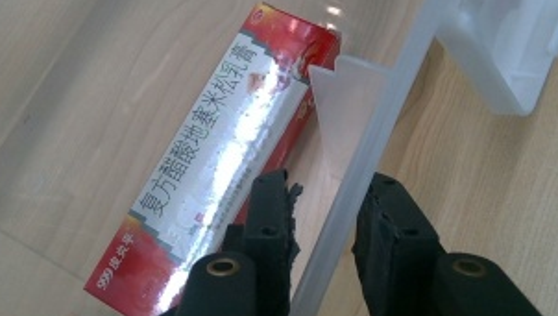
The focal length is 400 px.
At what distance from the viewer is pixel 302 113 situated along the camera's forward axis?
170 mm

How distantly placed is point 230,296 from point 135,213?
10.7 centimetres

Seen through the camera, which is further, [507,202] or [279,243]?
[507,202]

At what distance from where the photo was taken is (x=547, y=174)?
0.560 ft

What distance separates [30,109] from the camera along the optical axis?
0.709 ft

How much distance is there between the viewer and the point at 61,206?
196 mm

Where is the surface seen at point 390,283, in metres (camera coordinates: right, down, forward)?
(0.022, 0.024, 0.076)

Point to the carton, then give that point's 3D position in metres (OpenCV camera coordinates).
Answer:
[233,133], at (-0.019, -0.010, 0.166)

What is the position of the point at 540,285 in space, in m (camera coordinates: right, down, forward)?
(0.106, 0.052, 0.158)

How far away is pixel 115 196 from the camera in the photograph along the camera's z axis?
0.194m

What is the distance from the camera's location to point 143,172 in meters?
0.196

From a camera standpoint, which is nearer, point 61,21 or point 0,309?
point 0,309

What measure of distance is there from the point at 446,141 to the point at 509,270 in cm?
6.1

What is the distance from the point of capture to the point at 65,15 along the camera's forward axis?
233mm

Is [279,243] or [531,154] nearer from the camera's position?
[279,243]

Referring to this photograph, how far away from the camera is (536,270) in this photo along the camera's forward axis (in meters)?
0.159

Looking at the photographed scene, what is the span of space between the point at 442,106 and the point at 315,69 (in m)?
0.065

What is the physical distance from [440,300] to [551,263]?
4.95 inches
